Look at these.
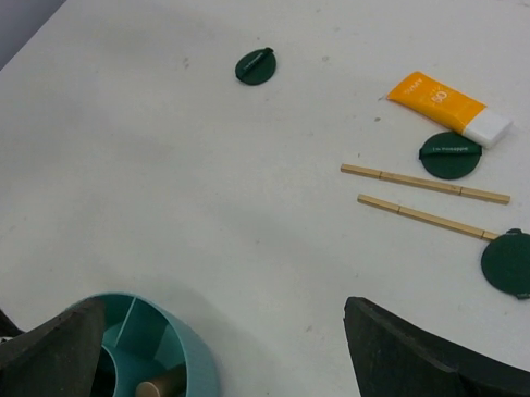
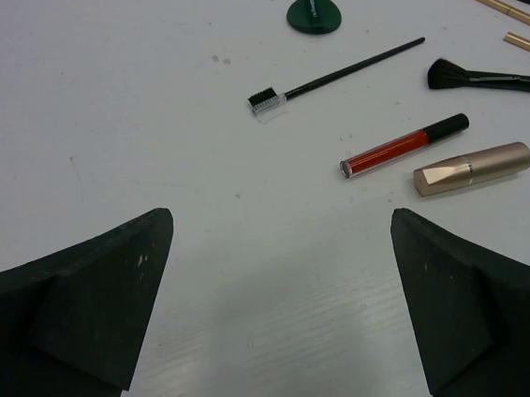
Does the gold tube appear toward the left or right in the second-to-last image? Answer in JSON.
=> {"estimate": "left"}
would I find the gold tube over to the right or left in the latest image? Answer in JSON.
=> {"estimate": "right"}
